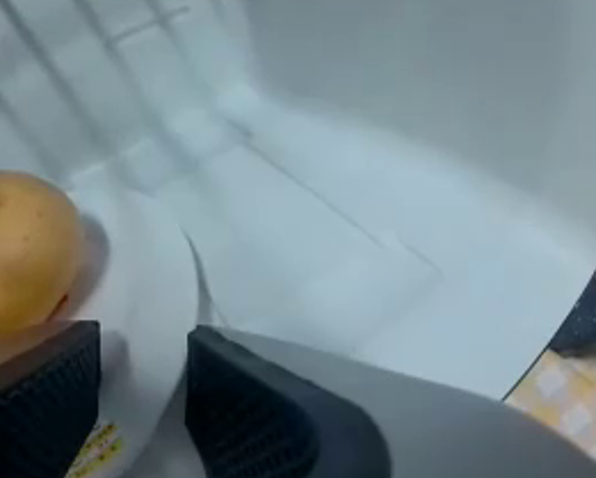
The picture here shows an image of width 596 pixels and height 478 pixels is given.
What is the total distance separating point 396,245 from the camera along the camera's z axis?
0.14 meters

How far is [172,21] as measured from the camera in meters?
0.17

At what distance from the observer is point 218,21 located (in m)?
0.18

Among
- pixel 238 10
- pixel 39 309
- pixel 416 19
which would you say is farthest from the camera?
pixel 238 10

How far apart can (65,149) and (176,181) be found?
0.243ft

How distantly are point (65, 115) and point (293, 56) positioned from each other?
0.14 meters

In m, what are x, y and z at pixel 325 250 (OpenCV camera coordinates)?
(0.011, 0.005, 0.147)

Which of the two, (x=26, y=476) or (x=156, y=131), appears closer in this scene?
(x=26, y=476)

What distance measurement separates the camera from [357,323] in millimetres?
125

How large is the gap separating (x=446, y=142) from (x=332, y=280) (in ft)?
0.24

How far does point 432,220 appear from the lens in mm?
147

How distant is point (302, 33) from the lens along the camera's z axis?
170 mm

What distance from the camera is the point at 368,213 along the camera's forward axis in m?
0.16

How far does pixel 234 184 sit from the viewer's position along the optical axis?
7.16 inches

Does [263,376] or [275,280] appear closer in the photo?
[263,376]

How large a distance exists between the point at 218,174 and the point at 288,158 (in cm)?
3.9

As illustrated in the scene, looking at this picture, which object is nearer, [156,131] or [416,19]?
[416,19]

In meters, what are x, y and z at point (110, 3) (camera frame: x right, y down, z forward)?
(-0.092, -0.128, 0.140)

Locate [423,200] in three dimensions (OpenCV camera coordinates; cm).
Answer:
(5.2, -1.5, 15.3)

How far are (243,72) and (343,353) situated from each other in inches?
7.02

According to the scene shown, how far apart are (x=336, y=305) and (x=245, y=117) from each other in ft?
0.45

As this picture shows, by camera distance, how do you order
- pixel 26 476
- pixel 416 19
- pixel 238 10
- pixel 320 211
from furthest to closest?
1. pixel 238 10
2. pixel 320 211
3. pixel 416 19
4. pixel 26 476

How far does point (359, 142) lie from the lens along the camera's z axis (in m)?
0.18
